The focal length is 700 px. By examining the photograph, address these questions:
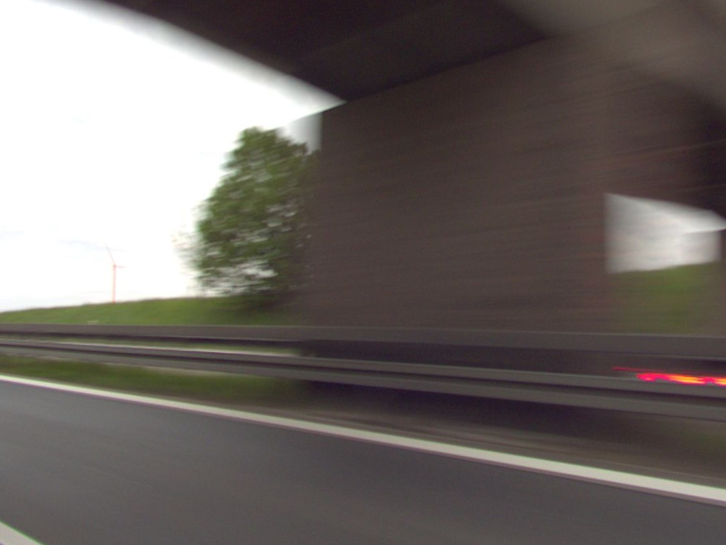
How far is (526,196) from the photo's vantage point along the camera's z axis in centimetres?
803

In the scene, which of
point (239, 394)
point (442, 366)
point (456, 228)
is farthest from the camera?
point (239, 394)

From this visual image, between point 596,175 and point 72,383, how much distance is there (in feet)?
35.6

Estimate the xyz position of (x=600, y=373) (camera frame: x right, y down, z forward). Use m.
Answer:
(2.28, 0.93, 6.50)

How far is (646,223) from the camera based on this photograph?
7.57m

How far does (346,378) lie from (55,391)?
6.39 meters

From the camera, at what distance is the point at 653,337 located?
21.0ft

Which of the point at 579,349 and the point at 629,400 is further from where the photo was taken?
the point at 579,349

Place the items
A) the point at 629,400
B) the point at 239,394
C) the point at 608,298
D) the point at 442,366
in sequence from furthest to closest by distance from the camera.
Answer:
the point at 239,394, the point at 442,366, the point at 608,298, the point at 629,400

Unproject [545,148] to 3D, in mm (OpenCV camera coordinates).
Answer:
(2094, -1391, 7914)

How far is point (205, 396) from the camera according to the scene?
11.2 m

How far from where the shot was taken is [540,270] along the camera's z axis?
7849 mm

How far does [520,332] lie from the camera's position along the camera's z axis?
7420 mm

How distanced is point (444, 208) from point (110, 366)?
934cm

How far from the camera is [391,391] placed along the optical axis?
9.33 meters

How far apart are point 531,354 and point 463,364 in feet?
2.64

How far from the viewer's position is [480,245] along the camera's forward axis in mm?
8437

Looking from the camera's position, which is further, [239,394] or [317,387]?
[239,394]

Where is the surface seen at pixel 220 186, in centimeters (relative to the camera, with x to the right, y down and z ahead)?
(-821, -484, 4191)

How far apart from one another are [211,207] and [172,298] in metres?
17.7

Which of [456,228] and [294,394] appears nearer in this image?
[456,228]

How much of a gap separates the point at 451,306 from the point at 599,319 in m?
2.04

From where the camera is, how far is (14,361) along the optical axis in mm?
19003
